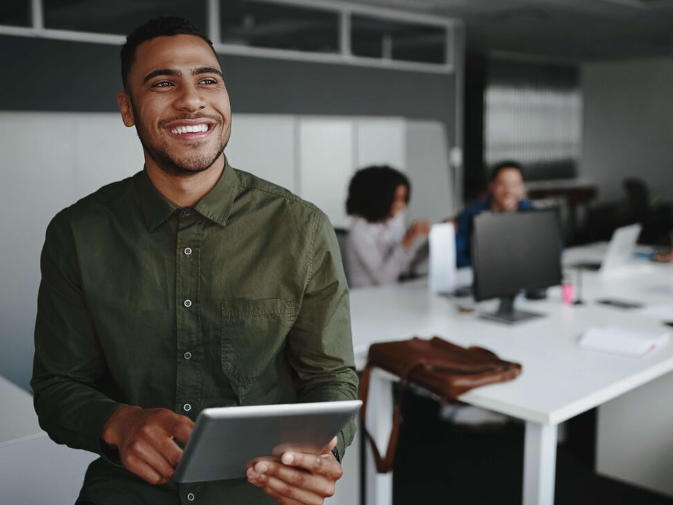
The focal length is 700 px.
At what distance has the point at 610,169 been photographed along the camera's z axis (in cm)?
1235

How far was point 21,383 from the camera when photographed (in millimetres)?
2381

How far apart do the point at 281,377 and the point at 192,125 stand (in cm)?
58

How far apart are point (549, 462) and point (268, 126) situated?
399 centimetres

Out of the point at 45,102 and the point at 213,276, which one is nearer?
the point at 213,276

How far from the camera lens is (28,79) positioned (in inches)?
180

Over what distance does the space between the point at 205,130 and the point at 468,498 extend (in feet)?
7.70

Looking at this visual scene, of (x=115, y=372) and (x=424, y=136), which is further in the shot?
(x=424, y=136)

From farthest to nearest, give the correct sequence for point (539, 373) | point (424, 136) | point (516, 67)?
point (516, 67) > point (424, 136) > point (539, 373)

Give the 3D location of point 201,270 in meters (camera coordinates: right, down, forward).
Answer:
(-0.28, 0.04, 1.46)

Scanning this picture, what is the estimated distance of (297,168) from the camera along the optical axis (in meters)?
5.78

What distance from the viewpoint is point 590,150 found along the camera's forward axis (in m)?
12.4

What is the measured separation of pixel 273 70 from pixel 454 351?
4201 mm

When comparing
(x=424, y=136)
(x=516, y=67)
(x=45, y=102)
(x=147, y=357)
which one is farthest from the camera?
(x=516, y=67)

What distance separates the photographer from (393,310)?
3.28 m

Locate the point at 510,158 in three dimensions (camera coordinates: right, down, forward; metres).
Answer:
(2.64, -1.43, 10.65)

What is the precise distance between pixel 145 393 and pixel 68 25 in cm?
403

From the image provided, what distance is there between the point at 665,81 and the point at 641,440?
1017cm

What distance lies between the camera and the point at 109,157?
2865 millimetres

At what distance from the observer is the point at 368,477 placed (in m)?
2.60

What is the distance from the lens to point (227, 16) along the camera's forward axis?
5635mm

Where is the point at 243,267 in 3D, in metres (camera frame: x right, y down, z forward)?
(-0.20, 0.03, 1.48)

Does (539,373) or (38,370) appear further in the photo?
(539,373)
